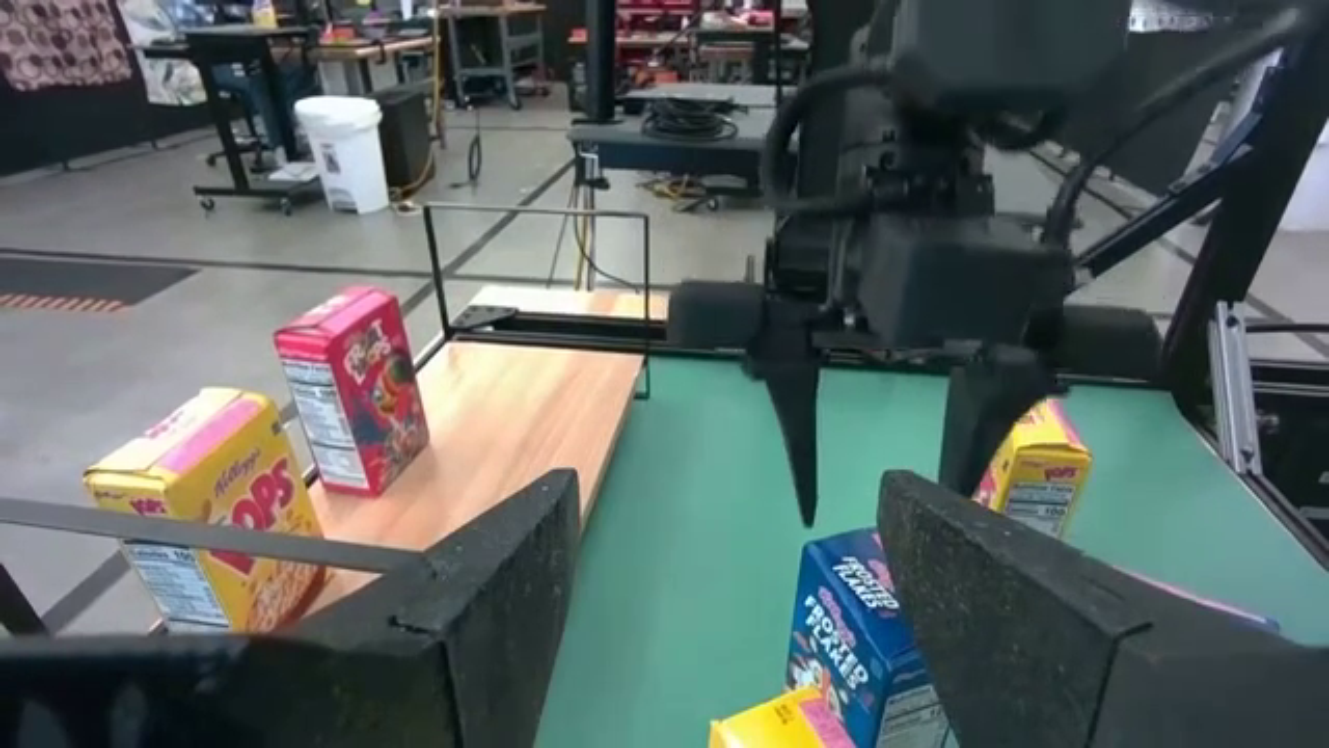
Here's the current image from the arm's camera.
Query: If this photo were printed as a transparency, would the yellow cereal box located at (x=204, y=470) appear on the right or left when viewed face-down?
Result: Right.
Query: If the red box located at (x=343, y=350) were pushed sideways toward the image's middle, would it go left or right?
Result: Right.
